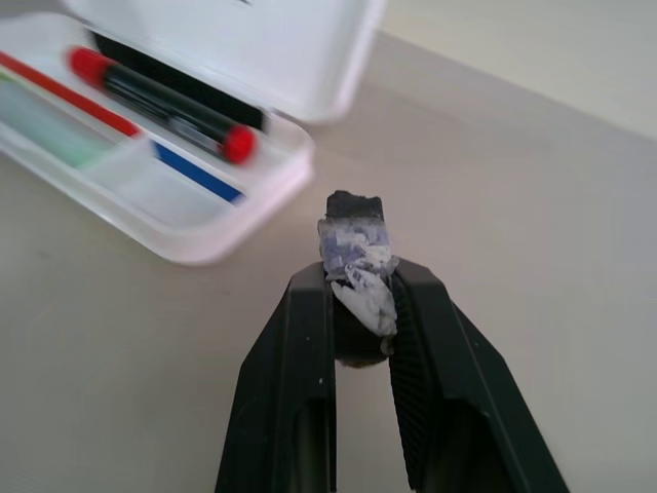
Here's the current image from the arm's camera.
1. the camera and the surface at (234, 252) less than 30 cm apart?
Yep.
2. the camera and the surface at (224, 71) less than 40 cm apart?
Yep.
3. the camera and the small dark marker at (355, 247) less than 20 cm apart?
Yep.
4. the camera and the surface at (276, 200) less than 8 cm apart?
Nope.
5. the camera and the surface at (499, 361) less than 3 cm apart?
Nope.
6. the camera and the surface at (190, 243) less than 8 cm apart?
Nope.
